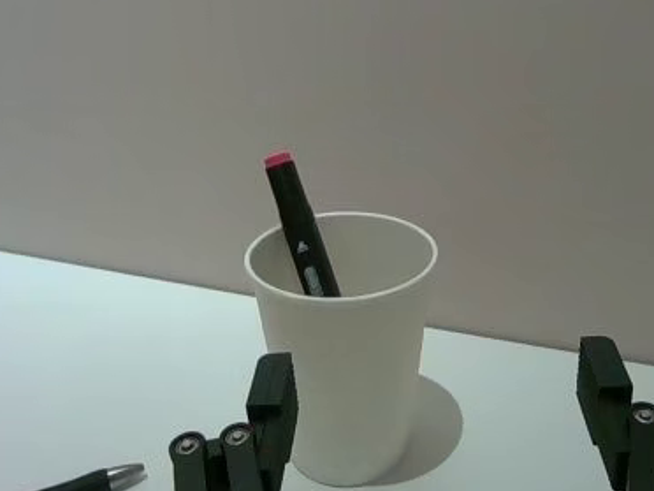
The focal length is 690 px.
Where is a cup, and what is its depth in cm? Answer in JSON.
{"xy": [356, 342], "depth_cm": 28.9}
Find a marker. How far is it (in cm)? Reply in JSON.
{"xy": [296, 215], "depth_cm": 33.4}
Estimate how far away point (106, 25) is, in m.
0.452
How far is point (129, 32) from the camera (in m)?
0.449
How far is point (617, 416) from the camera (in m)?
0.146
